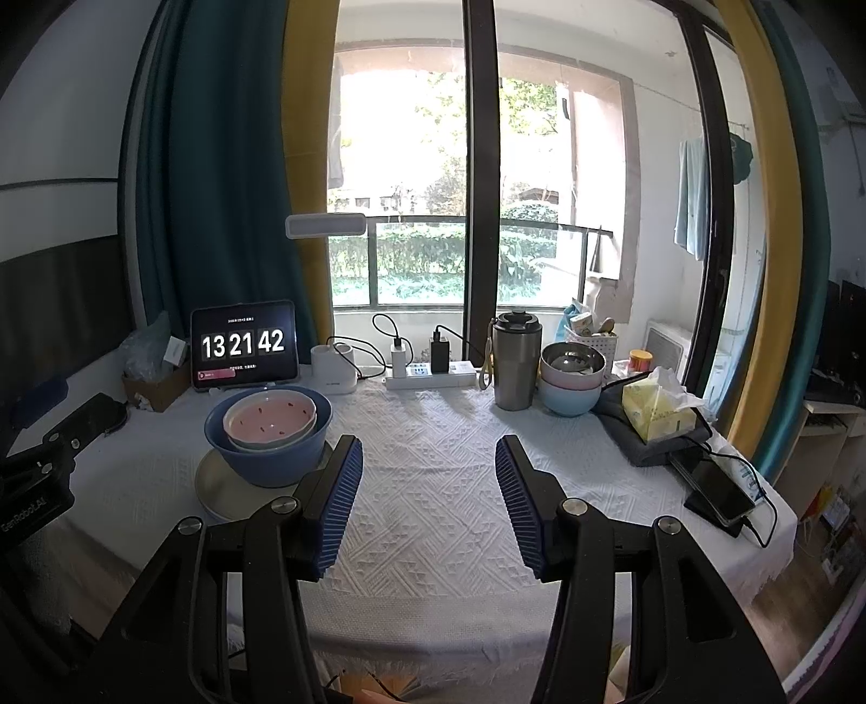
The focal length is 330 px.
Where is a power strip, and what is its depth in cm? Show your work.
Pixel: (461, 372)
Edges: (384, 377), (477, 373)
Apparent span = √((477 - 384)² + (377 - 373)²) = 93 px
Physical span ≈ 19.0 cm
Depth = focal length × physical span / apparent span = 330 × 19.0 / 93 = 67.4 cm
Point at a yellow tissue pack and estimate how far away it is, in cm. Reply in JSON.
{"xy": [656, 414], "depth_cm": 40.3}
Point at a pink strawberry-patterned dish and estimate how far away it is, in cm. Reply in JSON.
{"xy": [271, 419], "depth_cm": 41.4}
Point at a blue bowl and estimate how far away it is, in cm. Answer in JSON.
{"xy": [566, 402], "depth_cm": 52.0}
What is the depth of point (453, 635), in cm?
21.3
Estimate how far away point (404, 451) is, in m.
0.48
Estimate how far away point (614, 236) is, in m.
2.07
